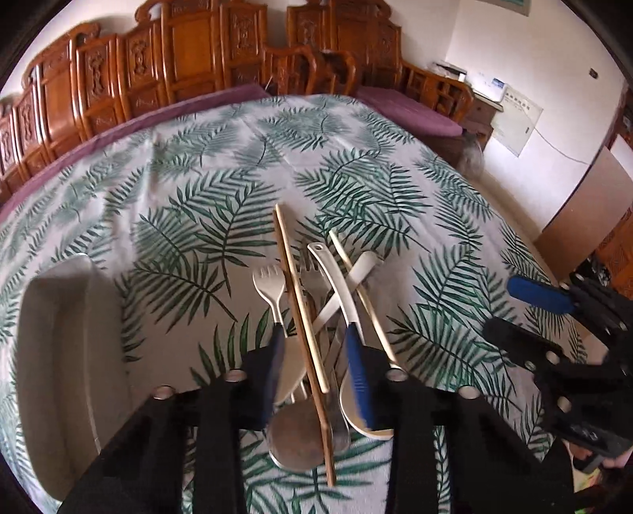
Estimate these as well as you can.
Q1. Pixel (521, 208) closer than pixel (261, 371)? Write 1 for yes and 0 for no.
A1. 0

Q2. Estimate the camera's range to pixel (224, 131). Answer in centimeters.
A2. Approximately 35.7 cm.

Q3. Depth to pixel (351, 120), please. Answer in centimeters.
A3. Approximately 42.9 cm.

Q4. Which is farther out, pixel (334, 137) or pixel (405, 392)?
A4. Pixel (334, 137).

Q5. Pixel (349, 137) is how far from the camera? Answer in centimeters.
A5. Approximately 37.6 cm.

